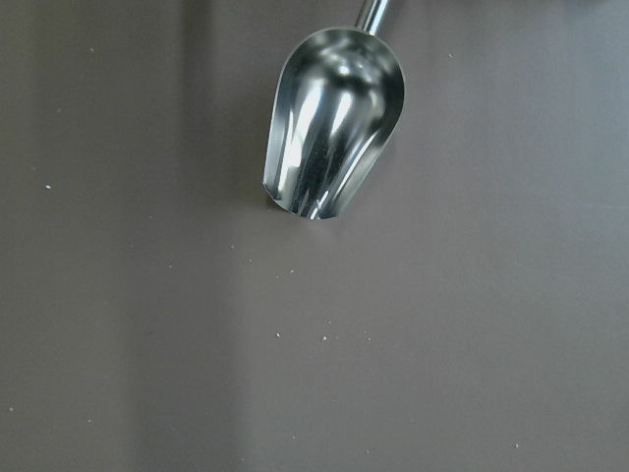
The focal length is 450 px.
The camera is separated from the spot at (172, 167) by 14.9 in.
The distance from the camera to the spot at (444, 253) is 15.3 in.
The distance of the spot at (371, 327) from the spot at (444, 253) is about 3.5 in.
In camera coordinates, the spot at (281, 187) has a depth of 14.4 in.
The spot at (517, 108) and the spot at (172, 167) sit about 11.7 in from each other.
